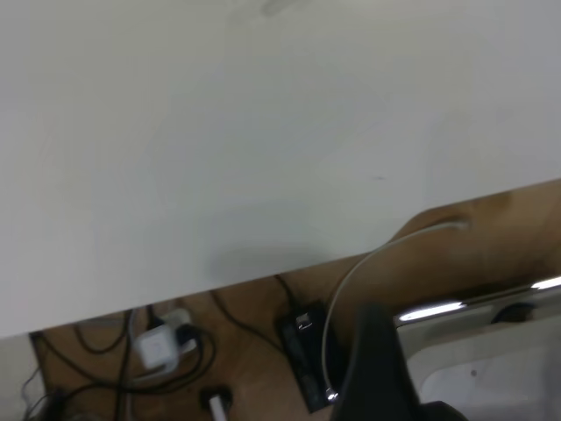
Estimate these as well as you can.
viewer distance to point <100, 21>: 47.2 cm.
point <422, 293> depth (from camera): 107.5 cm.
depth order point <318, 379> vs point <108, 37> - farther: Point <318, 379>.
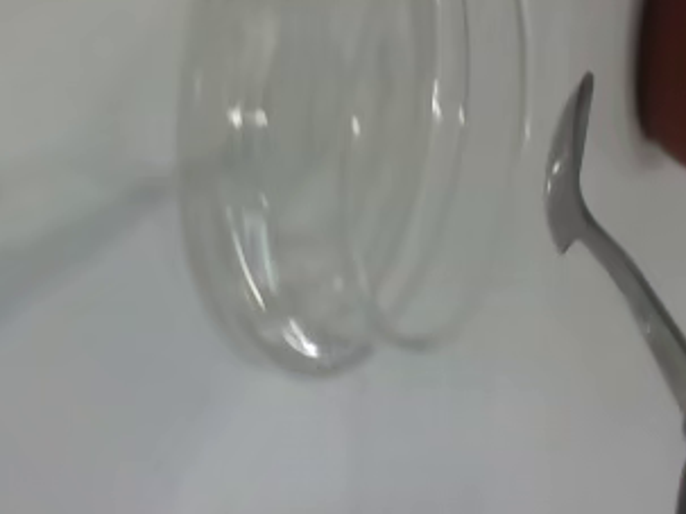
viewer distance to point <465, 309>: 32.0 cm.
point <474, 245> depth (from camera): 31.9 cm.
depth order point <44, 148> vs point <352, 463> - farther: Point <352, 463>.
